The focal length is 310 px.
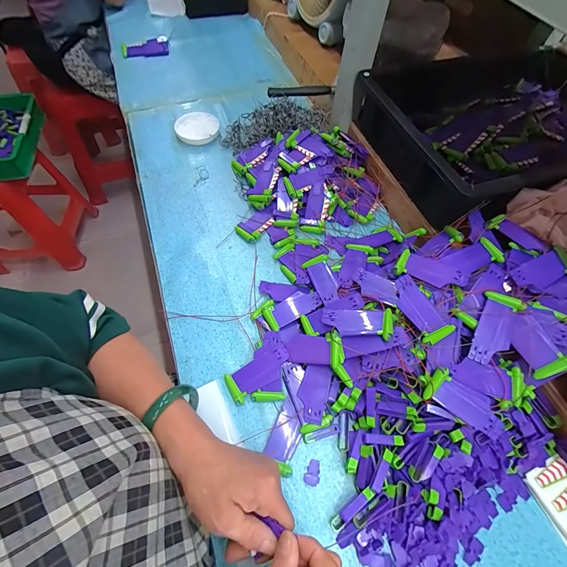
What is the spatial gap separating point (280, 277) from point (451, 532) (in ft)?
1.217

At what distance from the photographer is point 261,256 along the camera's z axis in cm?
50.9

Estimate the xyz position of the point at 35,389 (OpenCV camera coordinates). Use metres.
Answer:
(-0.189, 0.081, 0.232)

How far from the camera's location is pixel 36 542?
16.2 cm

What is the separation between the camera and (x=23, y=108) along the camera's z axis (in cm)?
109.3

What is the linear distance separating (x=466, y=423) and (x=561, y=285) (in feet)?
0.706

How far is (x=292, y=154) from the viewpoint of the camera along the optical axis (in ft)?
1.858

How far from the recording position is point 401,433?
1.180 feet

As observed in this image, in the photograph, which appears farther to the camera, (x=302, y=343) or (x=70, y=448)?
(x=302, y=343)

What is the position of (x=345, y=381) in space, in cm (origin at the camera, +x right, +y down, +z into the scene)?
(7.6, 12.1, 37.6)

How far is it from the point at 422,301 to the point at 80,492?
0.381 meters

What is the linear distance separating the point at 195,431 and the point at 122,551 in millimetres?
98

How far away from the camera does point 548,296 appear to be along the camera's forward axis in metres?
0.381

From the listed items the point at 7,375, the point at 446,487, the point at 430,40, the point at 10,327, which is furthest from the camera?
the point at 430,40

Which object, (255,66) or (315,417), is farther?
(255,66)

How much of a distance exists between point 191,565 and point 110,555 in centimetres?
8.2

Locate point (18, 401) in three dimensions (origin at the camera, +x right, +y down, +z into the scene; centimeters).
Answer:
(-18.7, 8.3, 21.6)

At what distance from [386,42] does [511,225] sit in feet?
1.356

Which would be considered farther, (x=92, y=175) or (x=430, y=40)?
(x=92, y=175)

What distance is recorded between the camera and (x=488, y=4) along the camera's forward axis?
30.06 inches

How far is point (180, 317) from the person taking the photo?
0.452m

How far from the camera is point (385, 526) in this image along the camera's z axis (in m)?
0.326

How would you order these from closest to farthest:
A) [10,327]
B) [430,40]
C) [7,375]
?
1. [7,375]
2. [10,327]
3. [430,40]
